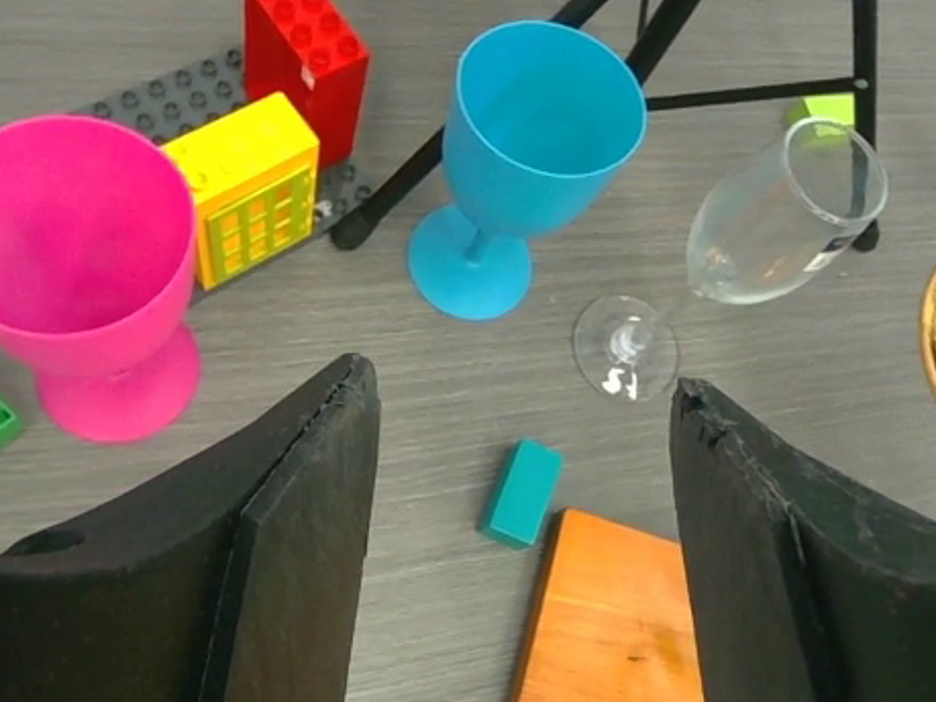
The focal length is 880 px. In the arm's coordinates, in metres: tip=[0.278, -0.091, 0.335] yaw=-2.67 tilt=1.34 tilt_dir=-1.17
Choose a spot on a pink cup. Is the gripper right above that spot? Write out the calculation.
Pink cup: pixel (60, 215)
Going straight down, the gripper lands at: (338, 603)
Gap right in the image ≈ -0.132 m
Gap up in the image ≈ 0.128 m
Image right, in the arm's axes = (cos(yaw), sin(yaw)) = (cos(-2.67), sin(-2.67)) = (-0.891, -0.454)
Image up, in the arm's axes = (-sin(yaw), cos(yaw)) = (0.454, -0.891)
Move = gap right · image right + gap up · image up = -0.132 · (-0.891, -0.454) + 0.128 · (0.454, -0.891) = (0.176, -0.054) m
Goal = tip + move = (0.278, -0.091) + (0.176, -0.054) = (0.454, -0.145) m
Distance to move = √(0.176² + (-0.054)²) = 0.184 m
Lined up (within 0.02 m)? 0.184 ≥ 0.02, so no
